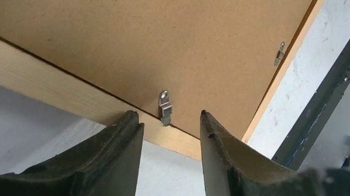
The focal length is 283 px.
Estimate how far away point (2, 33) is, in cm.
10.2
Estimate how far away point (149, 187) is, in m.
0.22
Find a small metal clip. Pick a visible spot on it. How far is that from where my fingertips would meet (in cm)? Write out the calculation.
Where the fingertips would meet: pixel (168, 116), depth: about 14.9 cm
Small metal clip: pixel (165, 106), depth: about 17.1 cm
Ahead = object depth - fingertip depth = 17.1 - 14.9 = 2.2 cm
Right of the fingertips: about -0.3 cm
Down from the fingertips: about -0.3 cm
Straight-line distance = sqrt(ahead^2 + right^2 + down^2) = sqrt(2.2^2 + (-0.3)^2 + (-0.3)^2) = 2.2 cm
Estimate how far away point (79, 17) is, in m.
0.12
